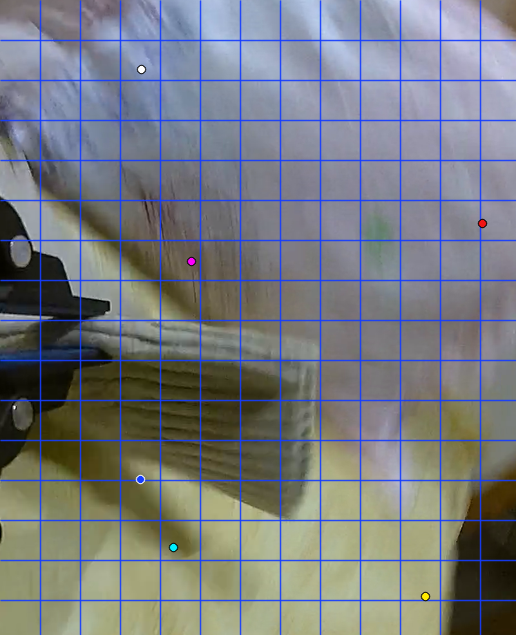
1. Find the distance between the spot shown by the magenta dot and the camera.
The depth is 25.7 centimeters.
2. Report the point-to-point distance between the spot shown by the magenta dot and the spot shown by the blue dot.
Roughly 14.5 centimeters in a straight line.
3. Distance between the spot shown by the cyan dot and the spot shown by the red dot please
Somewhere around 25.0 centimeters.
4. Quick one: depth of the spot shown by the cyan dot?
Depth: 15.1 centimeters.
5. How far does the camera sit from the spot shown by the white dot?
Its depth is about 23.3 centimeters.
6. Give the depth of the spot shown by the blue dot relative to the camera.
16.5 centimeters, roughly.
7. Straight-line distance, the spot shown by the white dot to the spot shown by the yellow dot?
I'd say 42.9 centimeters.
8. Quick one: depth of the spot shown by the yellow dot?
It's 21.5 centimeters away.
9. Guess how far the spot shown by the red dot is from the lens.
21.8 centimeters from the camera.
